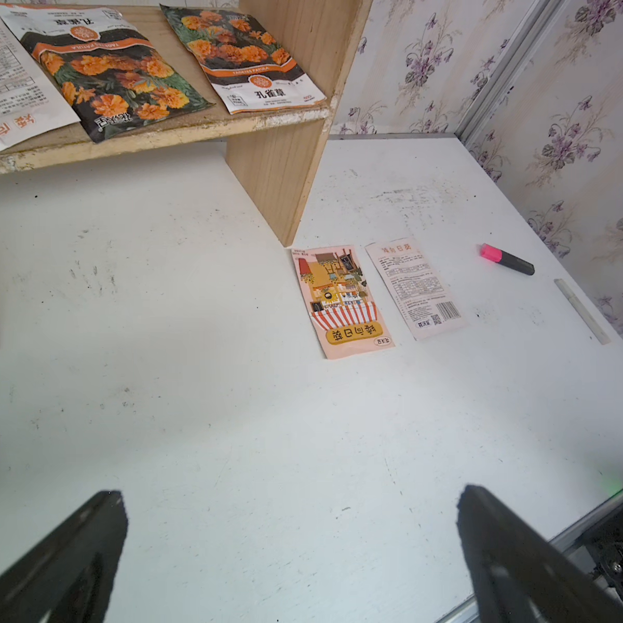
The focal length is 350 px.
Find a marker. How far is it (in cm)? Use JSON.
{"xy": [498, 256], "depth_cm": 64.1}
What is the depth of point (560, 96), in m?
0.726
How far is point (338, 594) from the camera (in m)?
0.338
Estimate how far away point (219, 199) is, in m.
0.560
